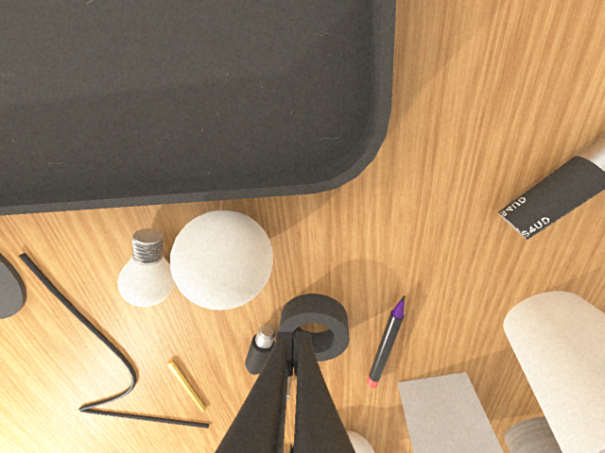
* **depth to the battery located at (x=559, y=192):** 6 in
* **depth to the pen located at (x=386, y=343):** 9 in
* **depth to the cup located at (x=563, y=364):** 6 in
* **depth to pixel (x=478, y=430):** 8 in
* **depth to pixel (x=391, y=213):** 7 in
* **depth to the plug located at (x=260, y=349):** 9 in
